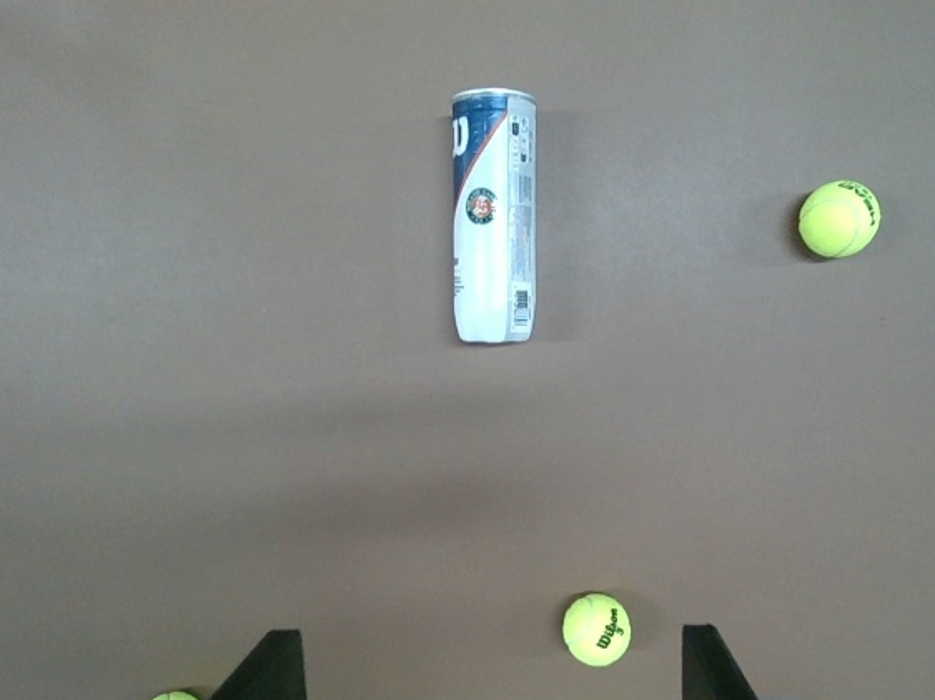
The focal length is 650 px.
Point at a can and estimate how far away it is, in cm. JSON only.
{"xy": [494, 218], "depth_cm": 54.5}
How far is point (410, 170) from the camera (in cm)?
60.7
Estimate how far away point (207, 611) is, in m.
0.686
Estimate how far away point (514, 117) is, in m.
0.539
